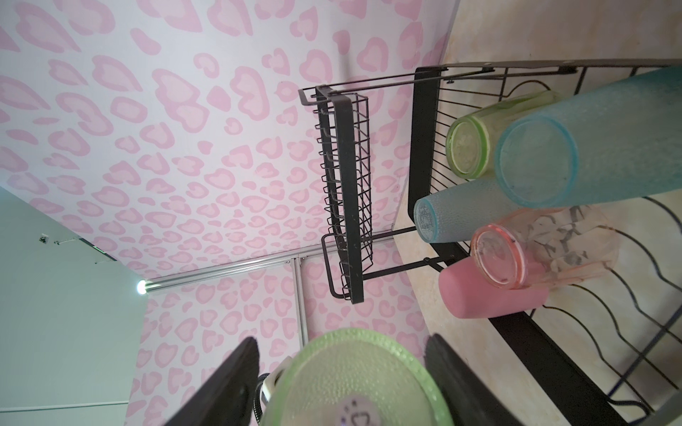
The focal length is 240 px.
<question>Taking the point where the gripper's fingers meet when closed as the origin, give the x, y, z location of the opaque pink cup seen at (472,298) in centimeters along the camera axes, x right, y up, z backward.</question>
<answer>(15.8, -4.2, -18.7)</answer>
